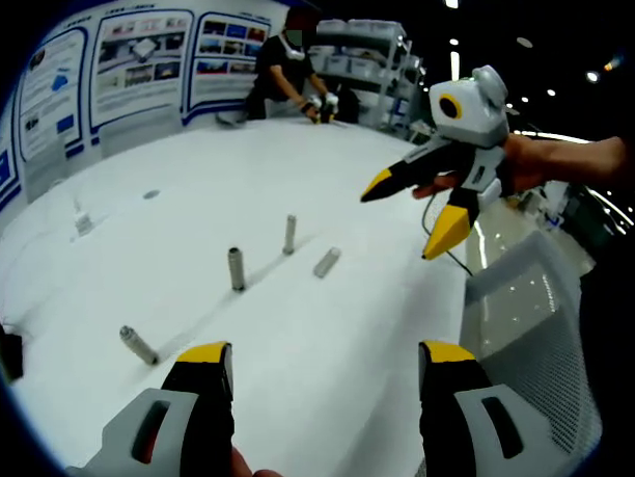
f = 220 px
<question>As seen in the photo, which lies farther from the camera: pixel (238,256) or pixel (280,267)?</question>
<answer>pixel (280,267)</answer>
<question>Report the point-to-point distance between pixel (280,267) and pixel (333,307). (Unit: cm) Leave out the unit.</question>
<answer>8.5</answer>
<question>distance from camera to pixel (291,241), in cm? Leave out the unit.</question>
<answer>28.9</answer>
